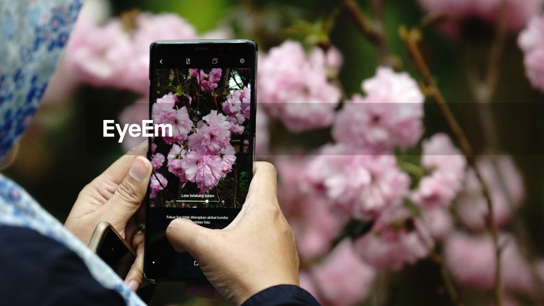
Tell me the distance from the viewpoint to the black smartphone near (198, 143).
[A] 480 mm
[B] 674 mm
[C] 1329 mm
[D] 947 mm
[B] 674 mm
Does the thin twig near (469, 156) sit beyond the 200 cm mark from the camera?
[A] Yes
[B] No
[B] No
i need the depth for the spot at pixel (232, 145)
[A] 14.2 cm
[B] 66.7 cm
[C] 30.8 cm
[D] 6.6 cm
[B] 66.7 cm
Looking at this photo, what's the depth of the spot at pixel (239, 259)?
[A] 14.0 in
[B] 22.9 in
[B] 22.9 in
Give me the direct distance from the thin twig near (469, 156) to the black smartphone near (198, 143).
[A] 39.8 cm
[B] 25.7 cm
[B] 25.7 cm
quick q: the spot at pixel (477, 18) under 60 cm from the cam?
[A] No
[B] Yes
[A] No
